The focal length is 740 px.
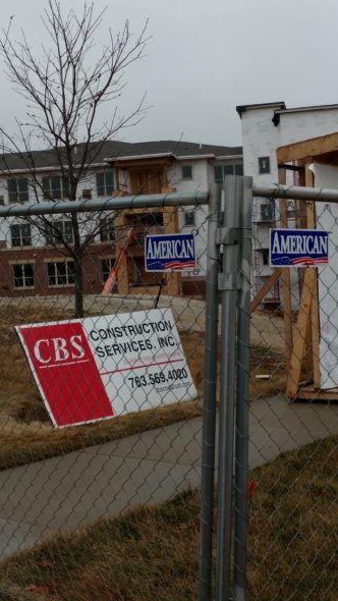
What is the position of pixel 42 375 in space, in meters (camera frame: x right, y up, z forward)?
(-1.20, -0.71, 7.07)

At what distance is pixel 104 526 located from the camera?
463cm

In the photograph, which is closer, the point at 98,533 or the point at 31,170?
the point at 98,533

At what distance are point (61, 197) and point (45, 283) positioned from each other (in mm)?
10611

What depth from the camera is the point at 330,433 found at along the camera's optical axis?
6.59 metres

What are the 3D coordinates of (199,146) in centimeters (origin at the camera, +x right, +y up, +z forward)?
(183, 940, 4519)

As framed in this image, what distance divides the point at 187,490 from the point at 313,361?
3.83 metres

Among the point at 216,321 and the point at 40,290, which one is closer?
the point at 216,321

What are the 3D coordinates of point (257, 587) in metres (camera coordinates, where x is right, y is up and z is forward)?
(0.43, -1.39, 3.60)

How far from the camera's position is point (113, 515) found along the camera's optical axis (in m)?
4.91

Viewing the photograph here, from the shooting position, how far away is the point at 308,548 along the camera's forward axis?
408cm

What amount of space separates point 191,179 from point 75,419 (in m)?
36.4

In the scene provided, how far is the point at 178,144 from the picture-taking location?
43.0 meters

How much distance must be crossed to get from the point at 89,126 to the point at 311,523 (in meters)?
8.60

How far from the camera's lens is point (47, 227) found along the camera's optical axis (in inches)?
413

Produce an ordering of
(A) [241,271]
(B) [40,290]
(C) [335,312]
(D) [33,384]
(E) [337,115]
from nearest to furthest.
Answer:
(A) [241,271]
(B) [40,290]
(D) [33,384]
(C) [335,312]
(E) [337,115]

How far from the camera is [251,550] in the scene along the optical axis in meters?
4.08

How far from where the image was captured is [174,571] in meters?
3.84

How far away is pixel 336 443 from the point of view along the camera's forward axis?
6241 millimetres

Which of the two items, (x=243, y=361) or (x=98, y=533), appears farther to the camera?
(x=98, y=533)

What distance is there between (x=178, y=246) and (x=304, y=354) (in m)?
6.82

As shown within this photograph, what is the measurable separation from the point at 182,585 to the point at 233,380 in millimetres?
1672

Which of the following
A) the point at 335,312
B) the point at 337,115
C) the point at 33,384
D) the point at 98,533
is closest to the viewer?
the point at 98,533
